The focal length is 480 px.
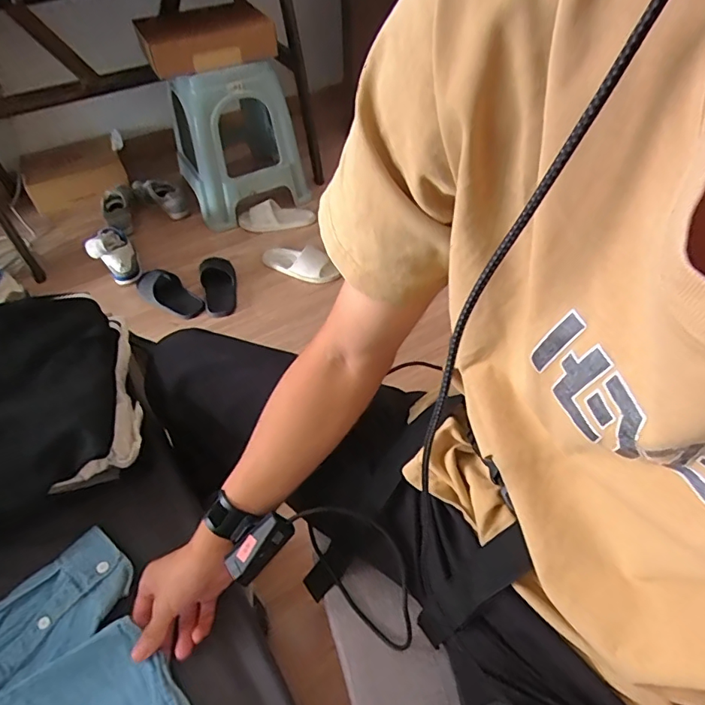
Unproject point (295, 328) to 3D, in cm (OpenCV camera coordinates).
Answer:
(-16.6, -7.1, 139.4)

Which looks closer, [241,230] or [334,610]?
[334,610]

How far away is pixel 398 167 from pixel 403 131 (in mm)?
24

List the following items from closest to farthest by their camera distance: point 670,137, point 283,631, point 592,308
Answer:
point 670,137 → point 592,308 → point 283,631

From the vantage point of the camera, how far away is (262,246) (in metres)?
1.618

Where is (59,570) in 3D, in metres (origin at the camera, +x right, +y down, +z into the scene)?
(-0.336, 0.249, 0.552)

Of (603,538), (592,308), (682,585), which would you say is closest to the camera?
(592,308)

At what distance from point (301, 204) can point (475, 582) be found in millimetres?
1572

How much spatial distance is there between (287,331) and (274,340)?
0.143 feet

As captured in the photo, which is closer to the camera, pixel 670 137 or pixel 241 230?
pixel 670 137

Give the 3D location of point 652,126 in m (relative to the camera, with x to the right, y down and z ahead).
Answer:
(0.117, -0.088, 0.188)

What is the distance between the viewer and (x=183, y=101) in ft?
4.536

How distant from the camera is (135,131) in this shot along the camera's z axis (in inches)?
72.77

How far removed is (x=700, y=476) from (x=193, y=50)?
150.3 cm

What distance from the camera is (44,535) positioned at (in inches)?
23.06

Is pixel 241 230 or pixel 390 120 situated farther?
pixel 241 230

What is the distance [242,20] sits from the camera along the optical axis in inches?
57.05

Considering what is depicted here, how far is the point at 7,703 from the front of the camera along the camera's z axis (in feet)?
1.542

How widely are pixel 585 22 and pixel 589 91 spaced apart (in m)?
0.024

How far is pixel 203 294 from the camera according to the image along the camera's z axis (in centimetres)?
151.1

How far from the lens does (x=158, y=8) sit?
1.413 m

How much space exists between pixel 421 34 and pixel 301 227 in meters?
1.463

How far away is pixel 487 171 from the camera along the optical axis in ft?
0.803
